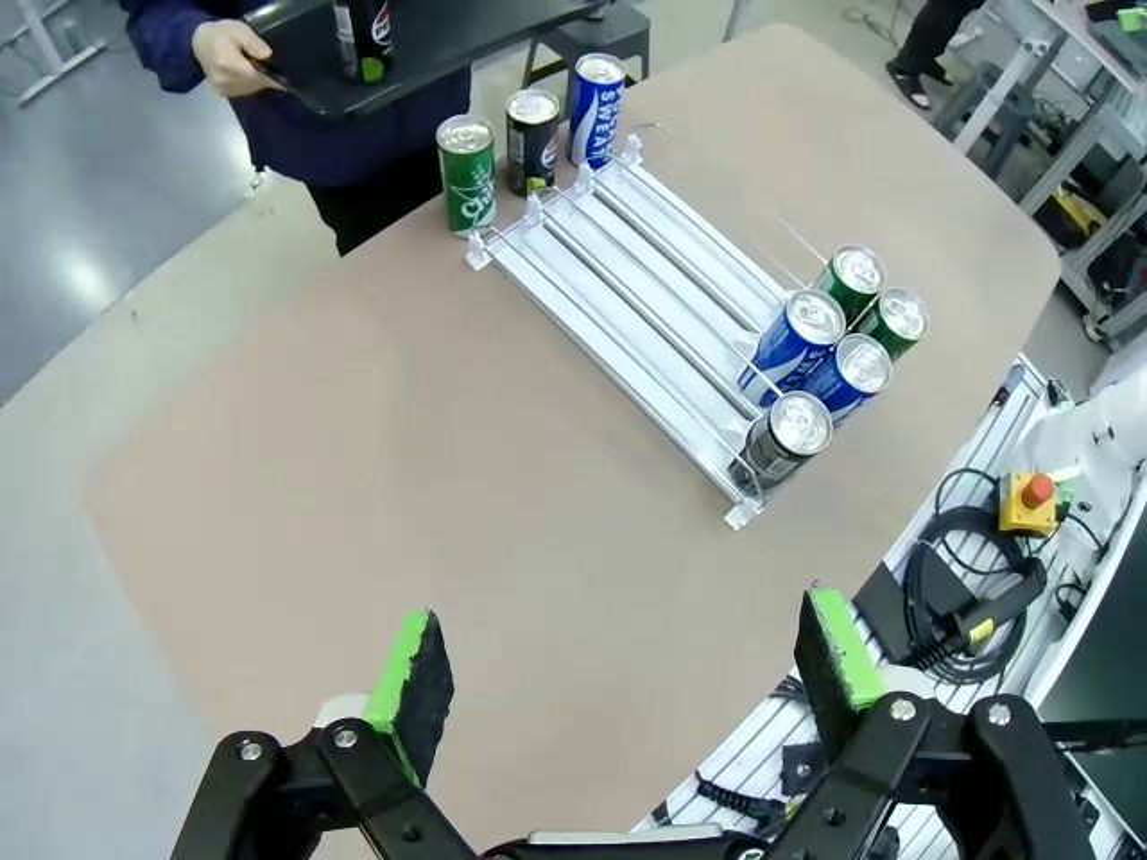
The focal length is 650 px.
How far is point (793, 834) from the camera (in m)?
0.068
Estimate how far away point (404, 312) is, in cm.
62.1
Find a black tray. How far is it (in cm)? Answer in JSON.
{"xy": [439, 34], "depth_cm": 60.1}
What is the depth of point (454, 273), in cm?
64.1
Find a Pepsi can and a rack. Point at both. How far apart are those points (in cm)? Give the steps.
Pepsi can: at (807, 330), depth ≈ 49.1 cm
Rack: at (658, 296), depth ≈ 64.7 cm
Gap in the image plane ≈ 11.5 cm
Depth gap = 64.7 - 49.1 = 15.6 cm
Total distance = sqrt(gap in the image plane^2 + depth gap^2) = sqrt(11.5^2 + 15.6^2) = 19.4 cm
